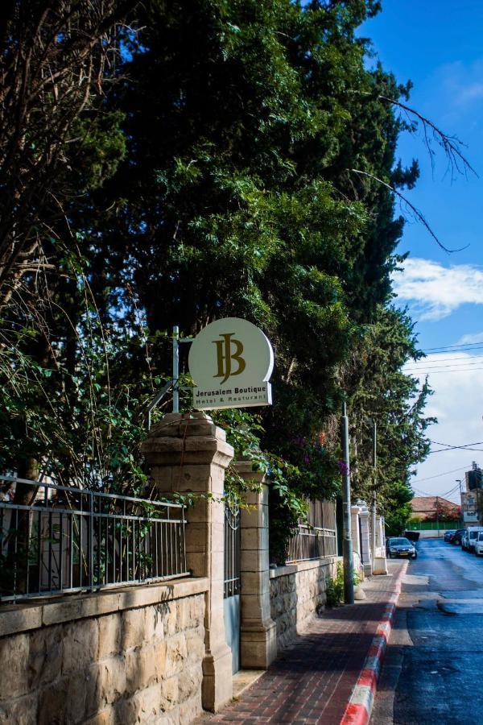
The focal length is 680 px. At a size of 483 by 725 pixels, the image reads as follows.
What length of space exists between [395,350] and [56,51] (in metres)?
20.9

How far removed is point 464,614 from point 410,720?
9746 millimetres

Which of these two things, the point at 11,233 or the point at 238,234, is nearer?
the point at 11,233

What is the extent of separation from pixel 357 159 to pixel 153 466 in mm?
10169

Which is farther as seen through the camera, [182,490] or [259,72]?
[259,72]

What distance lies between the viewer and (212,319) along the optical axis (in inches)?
469

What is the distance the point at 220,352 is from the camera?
743cm

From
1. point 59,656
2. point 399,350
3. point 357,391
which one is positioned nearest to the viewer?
point 59,656

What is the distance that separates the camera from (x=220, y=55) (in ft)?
35.9

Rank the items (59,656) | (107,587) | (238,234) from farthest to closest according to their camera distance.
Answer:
(238,234) > (107,587) > (59,656)

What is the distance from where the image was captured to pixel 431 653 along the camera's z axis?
10633 millimetres

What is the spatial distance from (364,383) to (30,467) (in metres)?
16.7

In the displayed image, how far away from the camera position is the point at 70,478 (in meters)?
6.49

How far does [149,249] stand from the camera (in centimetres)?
1171

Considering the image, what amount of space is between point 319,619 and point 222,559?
772cm

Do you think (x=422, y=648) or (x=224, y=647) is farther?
(x=422, y=648)

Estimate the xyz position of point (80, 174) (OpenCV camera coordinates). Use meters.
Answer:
(-2.30, -2.69, 9.79)

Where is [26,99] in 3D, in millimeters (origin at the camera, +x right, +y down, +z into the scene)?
(-1537, -1876, 4887)

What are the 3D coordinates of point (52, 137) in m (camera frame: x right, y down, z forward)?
(-1.42, -1.69, 5.14)

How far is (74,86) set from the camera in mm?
6203

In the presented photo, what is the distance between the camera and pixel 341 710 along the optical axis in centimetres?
654

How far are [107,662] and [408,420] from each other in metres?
27.2

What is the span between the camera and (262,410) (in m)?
12.4
